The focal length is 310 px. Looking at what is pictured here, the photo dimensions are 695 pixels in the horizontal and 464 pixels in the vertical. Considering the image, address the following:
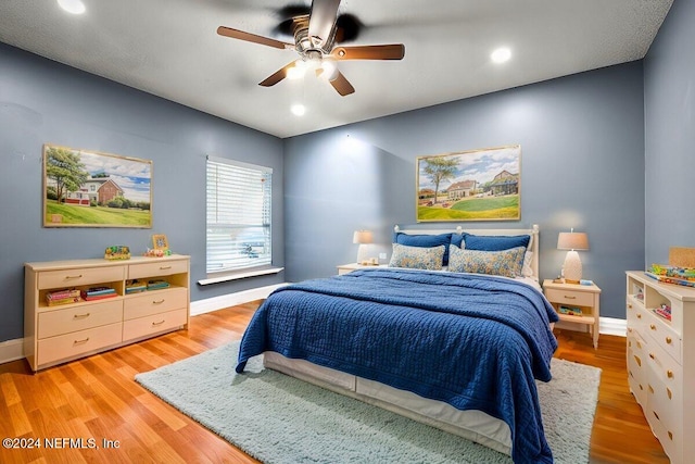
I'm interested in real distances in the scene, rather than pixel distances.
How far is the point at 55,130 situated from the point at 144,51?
3.72 ft

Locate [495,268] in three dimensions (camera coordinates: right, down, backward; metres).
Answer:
(1.44, 0.36, -2.98)

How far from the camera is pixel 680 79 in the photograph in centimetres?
213

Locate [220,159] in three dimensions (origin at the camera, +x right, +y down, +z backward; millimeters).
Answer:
(-1750, -1007, -4254)

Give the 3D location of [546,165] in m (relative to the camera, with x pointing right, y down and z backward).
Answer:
(2.16, -0.72, -3.33)

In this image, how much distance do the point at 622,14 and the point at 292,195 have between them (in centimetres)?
430

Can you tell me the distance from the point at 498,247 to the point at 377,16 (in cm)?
240

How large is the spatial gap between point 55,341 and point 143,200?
159cm

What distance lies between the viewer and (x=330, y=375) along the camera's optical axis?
206 centimetres

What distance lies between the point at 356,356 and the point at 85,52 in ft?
11.3

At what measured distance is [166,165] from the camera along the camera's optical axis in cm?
370

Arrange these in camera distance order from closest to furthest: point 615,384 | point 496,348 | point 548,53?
point 496,348 → point 615,384 → point 548,53

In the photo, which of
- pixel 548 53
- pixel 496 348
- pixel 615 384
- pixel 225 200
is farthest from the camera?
pixel 225 200

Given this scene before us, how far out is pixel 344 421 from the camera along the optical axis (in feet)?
5.82

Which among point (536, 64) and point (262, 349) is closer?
point (262, 349)

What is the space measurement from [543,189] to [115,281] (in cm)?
448

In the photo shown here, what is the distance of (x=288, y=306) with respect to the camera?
86.6 inches

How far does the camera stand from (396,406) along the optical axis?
184 centimetres

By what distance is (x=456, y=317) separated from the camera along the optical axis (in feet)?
5.49

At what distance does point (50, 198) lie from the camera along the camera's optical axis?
2.81 metres

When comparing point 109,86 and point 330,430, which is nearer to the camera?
point 330,430

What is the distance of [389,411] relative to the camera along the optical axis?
1.86 m

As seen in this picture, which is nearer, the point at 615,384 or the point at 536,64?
the point at 615,384
